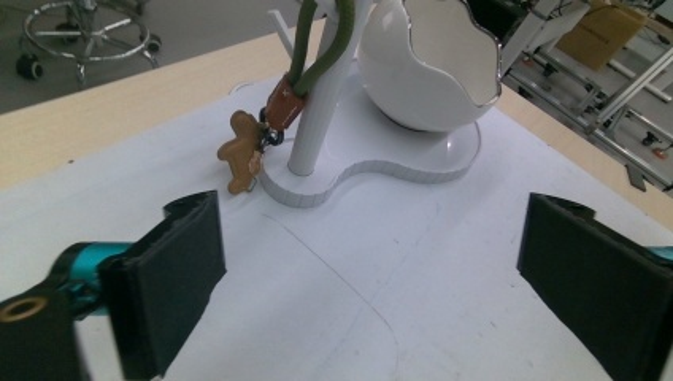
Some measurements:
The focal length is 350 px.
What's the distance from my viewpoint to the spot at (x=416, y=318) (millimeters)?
Around 229 mm.

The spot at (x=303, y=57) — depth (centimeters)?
18.5 cm, roughly.

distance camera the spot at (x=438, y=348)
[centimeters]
The camera is 22.1 cm from the spot at (x=438, y=348).

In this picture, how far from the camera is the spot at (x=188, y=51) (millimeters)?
Close to 1327 mm.

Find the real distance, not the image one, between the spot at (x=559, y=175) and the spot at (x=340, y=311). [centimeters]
Roughly 31.1 cm.

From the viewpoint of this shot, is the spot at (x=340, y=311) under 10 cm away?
No

